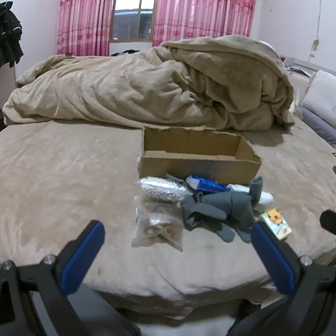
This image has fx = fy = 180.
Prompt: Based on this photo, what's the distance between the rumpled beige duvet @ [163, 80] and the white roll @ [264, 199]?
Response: 16.5 in

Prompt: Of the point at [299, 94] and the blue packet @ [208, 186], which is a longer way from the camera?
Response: the point at [299, 94]

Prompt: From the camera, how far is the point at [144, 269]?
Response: 9.0 in

